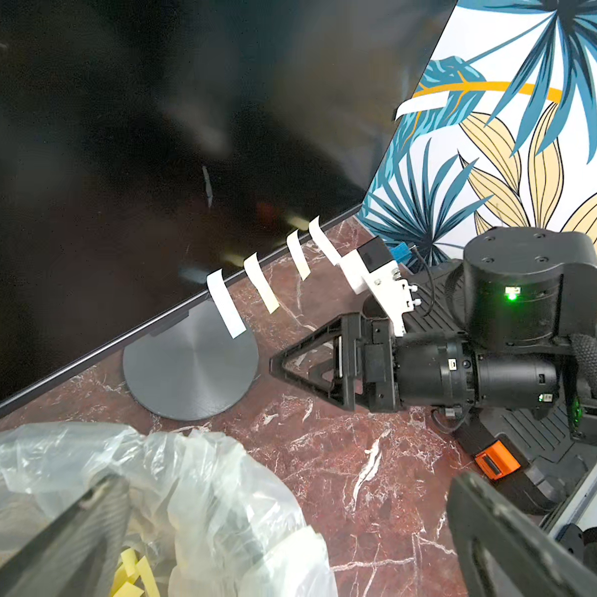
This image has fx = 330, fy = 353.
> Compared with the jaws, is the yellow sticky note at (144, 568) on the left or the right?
Left.
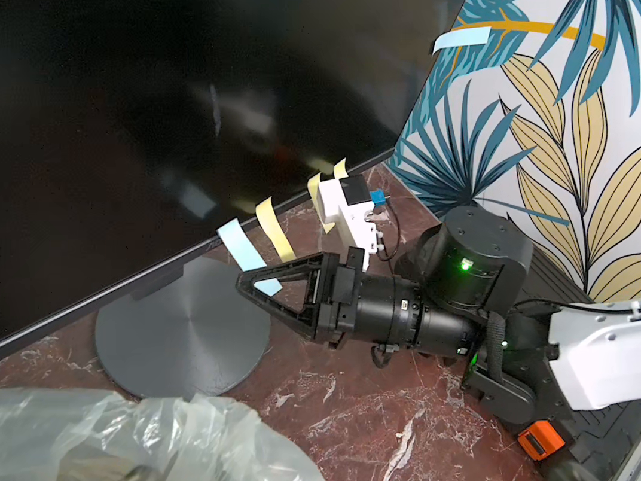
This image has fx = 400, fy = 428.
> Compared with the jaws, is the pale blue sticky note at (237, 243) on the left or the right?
Left.
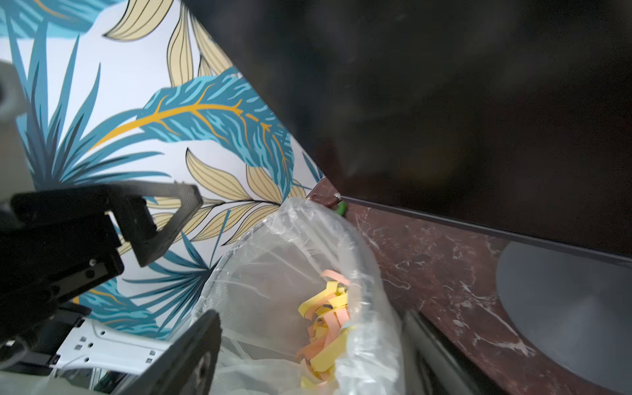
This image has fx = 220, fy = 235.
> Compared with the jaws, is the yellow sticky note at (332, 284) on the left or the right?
Right.
